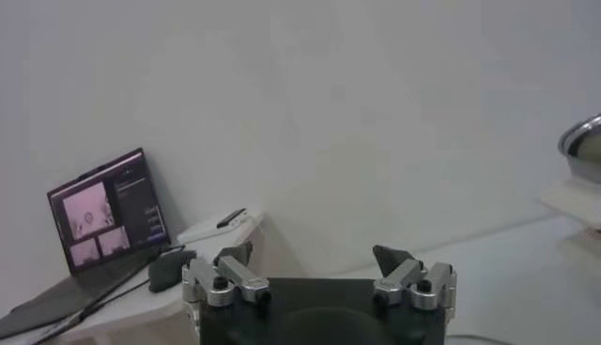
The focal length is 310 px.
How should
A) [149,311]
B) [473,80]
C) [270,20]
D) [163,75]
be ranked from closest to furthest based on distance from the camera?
[149,311]
[473,80]
[270,20]
[163,75]

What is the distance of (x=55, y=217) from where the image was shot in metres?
0.879

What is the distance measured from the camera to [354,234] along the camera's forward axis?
0.693m

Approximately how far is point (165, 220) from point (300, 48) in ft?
1.799

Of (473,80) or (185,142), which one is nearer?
(473,80)

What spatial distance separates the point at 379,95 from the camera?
621 millimetres

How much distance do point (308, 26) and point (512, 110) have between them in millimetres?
424

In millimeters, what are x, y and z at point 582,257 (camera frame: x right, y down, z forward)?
(276, 82, 300)

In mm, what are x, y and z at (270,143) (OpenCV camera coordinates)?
(-70, -67, 696)

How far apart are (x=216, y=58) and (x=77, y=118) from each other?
17.10 inches

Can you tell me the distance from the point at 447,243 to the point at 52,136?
104.0 centimetres

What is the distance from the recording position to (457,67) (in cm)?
57.8

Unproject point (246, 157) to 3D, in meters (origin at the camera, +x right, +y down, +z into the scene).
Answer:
(-0.129, -0.037, 0.718)

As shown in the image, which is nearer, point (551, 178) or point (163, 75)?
point (551, 178)

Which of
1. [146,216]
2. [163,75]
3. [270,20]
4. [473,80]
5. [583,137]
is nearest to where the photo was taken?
[583,137]

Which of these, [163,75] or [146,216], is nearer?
[163,75]

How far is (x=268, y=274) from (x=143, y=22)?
66.6 cm

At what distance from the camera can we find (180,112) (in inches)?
28.86

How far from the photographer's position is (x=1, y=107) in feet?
2.806

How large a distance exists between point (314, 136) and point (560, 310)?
487mm

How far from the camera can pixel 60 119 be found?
0.820 metres

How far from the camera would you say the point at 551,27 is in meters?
0.531

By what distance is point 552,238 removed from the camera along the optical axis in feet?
1.718
